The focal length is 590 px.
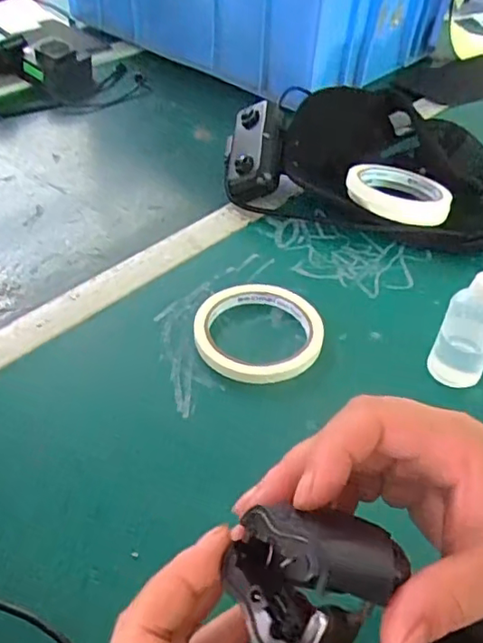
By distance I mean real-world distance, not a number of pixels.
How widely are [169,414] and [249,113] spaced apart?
332 mm

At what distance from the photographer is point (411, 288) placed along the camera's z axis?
503 mm

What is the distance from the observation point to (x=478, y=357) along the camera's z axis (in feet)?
1.37

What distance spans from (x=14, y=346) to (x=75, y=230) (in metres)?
0.17

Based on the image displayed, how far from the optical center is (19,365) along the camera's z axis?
0.42 metres

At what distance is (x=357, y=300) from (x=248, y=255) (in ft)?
0.35

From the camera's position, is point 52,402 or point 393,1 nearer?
point 52,402

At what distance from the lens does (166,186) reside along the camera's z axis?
0.63 metres

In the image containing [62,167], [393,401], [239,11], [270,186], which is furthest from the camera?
[239,11]

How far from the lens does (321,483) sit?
207 millimetres

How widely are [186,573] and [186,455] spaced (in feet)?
0.58

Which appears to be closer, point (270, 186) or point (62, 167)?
point (270, 186)

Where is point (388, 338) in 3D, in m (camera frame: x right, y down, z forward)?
(0.113, 0.013, 0.457)

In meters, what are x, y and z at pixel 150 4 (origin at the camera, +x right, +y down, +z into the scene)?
(-0.125, -0.435, 0.823)

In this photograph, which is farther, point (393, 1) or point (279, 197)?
point (393, 1)

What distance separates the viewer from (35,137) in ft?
2.31

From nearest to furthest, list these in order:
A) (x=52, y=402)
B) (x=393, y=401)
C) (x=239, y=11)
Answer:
1. (x=393, y=401)
2. (x=52, y=402)
3. (x=239, y=11)

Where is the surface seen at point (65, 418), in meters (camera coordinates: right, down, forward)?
(-0.116, 0.064, 0.390)

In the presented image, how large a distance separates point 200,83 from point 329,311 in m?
0.49

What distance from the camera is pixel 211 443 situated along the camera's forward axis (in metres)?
0.38

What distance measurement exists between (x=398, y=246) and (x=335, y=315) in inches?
4.37

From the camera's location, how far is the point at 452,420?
0.22 m

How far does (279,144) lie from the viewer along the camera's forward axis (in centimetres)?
58.1
